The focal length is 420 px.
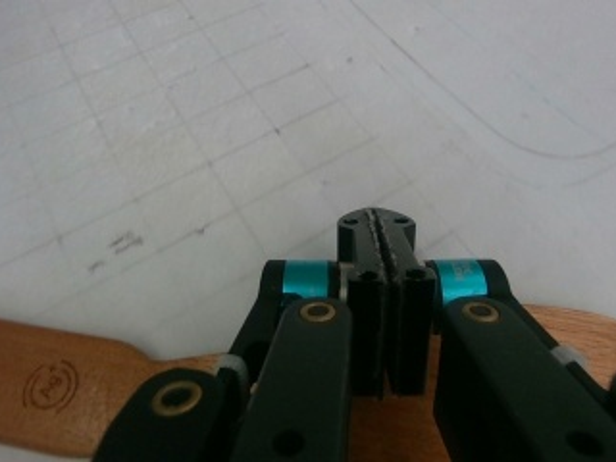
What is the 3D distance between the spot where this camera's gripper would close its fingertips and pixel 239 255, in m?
0.034

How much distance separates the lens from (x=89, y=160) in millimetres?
131

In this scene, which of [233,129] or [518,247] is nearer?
[518,247]

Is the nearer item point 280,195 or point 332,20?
point 280,195

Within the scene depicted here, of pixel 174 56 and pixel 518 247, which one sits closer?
pixel 518 247

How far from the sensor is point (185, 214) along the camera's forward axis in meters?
0.124

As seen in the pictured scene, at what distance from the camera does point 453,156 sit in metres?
0.128

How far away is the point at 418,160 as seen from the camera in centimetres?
12.8

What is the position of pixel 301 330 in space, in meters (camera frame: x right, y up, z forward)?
(-0.001, -0.016, 0.066)

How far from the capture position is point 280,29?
0.152m

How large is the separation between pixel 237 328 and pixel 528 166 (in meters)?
0.098

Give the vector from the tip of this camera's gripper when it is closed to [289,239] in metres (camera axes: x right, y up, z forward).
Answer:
(-0.019, 0.006, 0.006)

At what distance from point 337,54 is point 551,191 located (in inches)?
3.31

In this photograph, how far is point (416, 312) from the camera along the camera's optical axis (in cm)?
7.5

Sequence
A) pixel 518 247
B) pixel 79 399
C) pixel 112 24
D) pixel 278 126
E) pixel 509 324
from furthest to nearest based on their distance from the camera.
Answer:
pixel 112 24, pixel 278 126, pixel 518 247, pixel 79 399, pixel 509 324

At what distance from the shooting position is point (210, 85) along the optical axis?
0.144 meters

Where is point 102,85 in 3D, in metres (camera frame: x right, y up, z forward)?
(-0.069, 0.049, 0.144)

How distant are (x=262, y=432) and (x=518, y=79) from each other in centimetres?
14.2

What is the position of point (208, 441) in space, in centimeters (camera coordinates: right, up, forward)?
(-1.2, -2.5, 5.0)

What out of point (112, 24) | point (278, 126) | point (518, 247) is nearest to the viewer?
point (518, 247)

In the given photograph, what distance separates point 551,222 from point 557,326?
3.9 centimetres

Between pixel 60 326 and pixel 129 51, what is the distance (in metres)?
0.097

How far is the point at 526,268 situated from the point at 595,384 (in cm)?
5.6

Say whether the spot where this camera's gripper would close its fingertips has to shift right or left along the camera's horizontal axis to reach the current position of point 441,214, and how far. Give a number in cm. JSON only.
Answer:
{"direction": "right", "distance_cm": 2.4}

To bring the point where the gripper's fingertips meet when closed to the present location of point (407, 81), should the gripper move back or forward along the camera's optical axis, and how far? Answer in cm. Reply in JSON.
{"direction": "forward", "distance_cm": 3.0}

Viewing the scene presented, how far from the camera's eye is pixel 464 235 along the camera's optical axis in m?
0.115

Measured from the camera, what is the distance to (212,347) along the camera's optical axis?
0.345 ft
